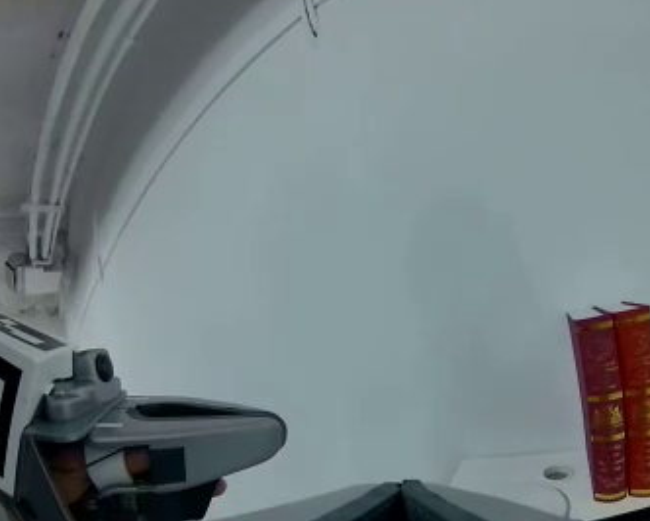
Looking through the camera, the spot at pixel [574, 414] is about 36.0 cm away.
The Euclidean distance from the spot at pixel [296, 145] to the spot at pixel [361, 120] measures 21.4 cm.
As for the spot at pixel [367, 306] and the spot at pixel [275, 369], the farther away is the spot at pixel [275, 369].
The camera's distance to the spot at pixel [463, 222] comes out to 55.0 cm.
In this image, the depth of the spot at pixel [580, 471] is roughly 28.1 cm.
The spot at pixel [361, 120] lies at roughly 73.8 cm from the camera.
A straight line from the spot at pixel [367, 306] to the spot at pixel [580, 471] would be 54.7 cm long.
